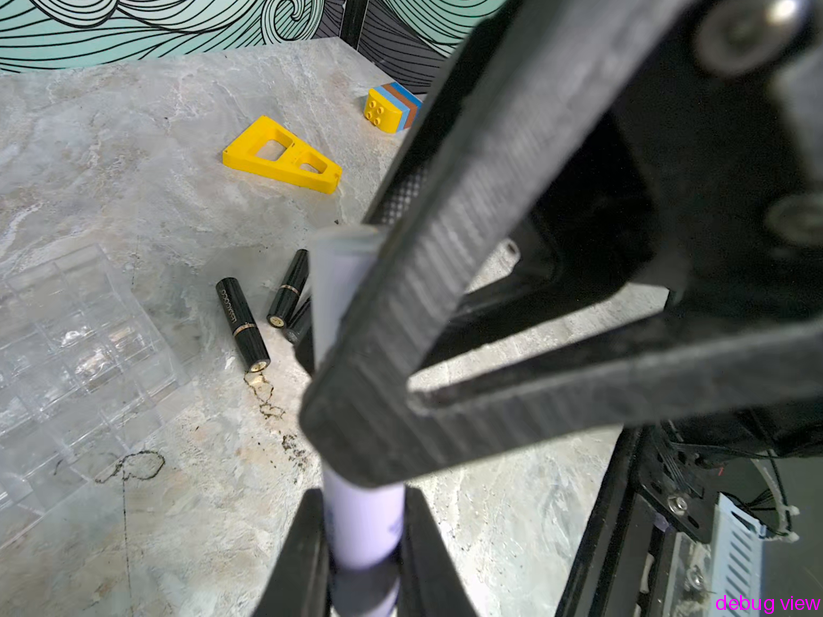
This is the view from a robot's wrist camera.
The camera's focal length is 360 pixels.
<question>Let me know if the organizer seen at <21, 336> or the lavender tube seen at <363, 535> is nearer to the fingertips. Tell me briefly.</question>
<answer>The nearer one: the lavender tube.</answer>
